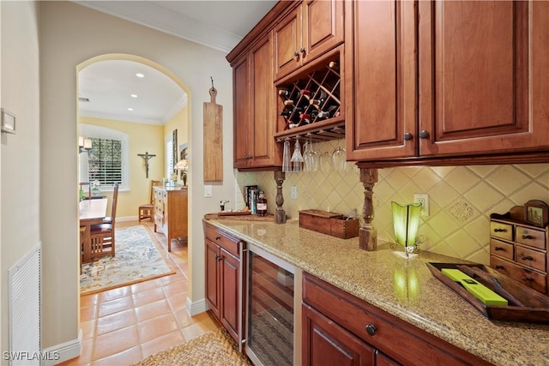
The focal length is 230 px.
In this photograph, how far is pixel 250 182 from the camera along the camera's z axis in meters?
2.64

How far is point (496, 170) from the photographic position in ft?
3.39

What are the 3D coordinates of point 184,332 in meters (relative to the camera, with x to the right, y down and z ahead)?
(-0.77, 1.29, 2.01)

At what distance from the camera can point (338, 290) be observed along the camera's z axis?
957 millimetres

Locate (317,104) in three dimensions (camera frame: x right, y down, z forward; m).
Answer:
(0.29, -0.52, 1.55)

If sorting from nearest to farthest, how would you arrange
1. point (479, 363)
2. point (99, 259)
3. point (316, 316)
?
point (479, 363) < point (316, 316) < point (99, 259)

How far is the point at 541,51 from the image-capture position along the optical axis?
2.27ft

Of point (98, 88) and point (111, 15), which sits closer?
point (111, 15)

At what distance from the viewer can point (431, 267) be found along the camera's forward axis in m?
0.98

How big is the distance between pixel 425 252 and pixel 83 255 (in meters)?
4.29

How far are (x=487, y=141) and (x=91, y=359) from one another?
269 cm

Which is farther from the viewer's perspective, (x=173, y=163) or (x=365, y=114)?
(x=173, y=163)

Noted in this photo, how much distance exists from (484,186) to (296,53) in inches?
52.0

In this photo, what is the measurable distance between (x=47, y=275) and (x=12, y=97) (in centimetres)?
125

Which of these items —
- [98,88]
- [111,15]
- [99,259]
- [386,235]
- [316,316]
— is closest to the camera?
[316,316]

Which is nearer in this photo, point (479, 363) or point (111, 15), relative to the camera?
point (479, 363)

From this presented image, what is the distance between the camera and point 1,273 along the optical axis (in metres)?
1.00

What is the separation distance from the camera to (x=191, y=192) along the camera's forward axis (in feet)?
7.45

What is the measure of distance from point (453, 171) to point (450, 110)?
43 cm

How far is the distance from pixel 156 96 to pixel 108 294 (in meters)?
3.89

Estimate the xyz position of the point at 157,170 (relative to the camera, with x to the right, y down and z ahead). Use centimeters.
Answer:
(-353, -39, 702)

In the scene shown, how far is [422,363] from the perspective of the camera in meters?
0.69

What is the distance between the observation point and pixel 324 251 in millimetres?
1250
